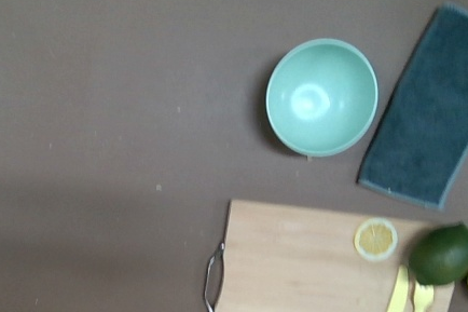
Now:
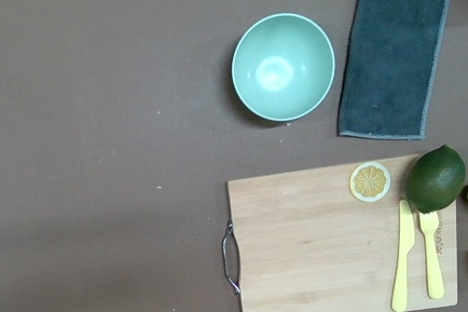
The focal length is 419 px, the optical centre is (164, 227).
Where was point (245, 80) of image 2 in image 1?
[278, 100]
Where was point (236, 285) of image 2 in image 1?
[211, 308]
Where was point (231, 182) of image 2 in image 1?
[234, 202]
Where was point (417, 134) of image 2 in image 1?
[436, 203]
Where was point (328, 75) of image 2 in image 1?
[365, 118]
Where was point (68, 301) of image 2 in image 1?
[32, 280]
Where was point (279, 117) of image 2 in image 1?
[303, 147]
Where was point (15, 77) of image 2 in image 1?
[37, 29]
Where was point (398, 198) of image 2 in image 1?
[399, 263]
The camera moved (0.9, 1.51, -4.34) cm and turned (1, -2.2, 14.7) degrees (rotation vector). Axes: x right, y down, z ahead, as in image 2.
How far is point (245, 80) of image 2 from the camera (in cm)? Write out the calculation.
Match in image 1: (278, 100)
Lens distortion: small
Corrected for the turn = (278, 100) rotated by (-1, 2.2, -14.7) degrees = (259, 80)
Disparity in x = 259 − 245 = 14 px
Pixels from centre = 259 − 164 = 95 px
Depth = (focal length × move right − pixels from centre × move ahead) / disparity = (419 × 0.9 − 95 × (-4.34)) / 14 = (377.1 − (-412.3)) / 14 = 789.4 / 14 = 56.4 cm
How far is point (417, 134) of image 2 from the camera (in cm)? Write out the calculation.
Match in image 1: (436, 203)
Lens distortion: small
Corrected for the turn = (436, 203) rotated by (-1, 2.2, -14.7) degrees = (444, 138)
Disparity in x = 444 − 417 = 27 px
Pixels from centre = 444 − 164 = 280 px
Depth = (focal length × move right − pixels from centre × move ahead) / disparity = (419 × 0.9 − 280 × (-4.34)) / 27 = (377.1 − (-1215.2)) / 27 = 1592.3 / 27 = 59.0 cm
